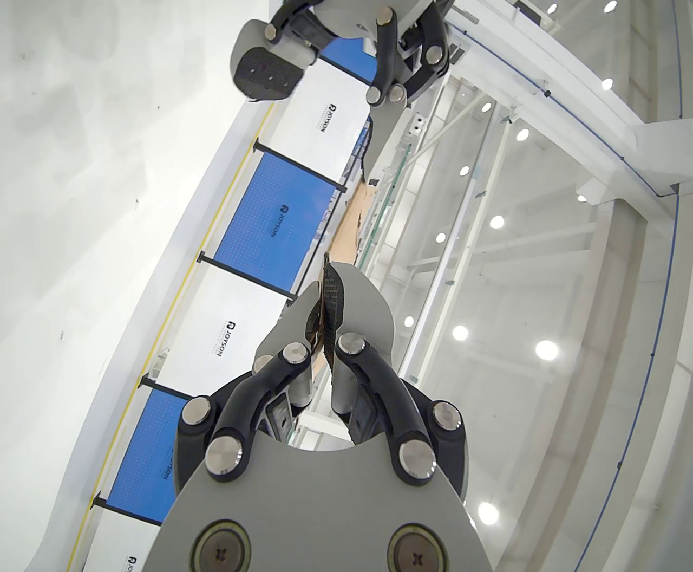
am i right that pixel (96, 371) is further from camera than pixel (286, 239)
no
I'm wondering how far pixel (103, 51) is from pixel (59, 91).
4.8 cm or so.
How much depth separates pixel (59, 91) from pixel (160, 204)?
Depth difference is 19.8 cm.
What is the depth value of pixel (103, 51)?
I'd say 17.7 cm.
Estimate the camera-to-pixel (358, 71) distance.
Looks like 286.7 cm.
